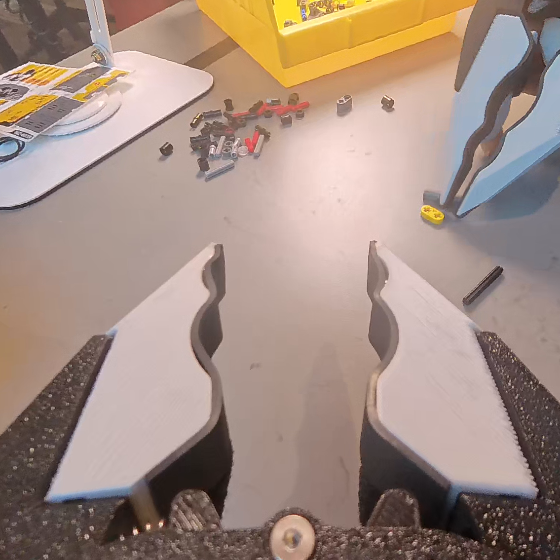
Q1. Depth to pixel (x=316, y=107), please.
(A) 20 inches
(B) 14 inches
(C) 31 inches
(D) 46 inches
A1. B

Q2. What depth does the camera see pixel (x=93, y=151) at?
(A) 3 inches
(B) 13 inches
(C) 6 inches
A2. B

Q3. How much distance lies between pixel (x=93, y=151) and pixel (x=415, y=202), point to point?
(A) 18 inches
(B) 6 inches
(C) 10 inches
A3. C

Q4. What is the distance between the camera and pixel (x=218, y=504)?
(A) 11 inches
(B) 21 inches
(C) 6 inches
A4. C

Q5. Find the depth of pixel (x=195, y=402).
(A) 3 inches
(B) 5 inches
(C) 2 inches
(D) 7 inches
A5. A

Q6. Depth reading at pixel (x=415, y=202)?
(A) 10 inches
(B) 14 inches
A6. A

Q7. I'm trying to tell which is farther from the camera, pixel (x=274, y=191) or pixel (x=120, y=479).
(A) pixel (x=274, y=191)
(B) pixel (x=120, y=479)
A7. A

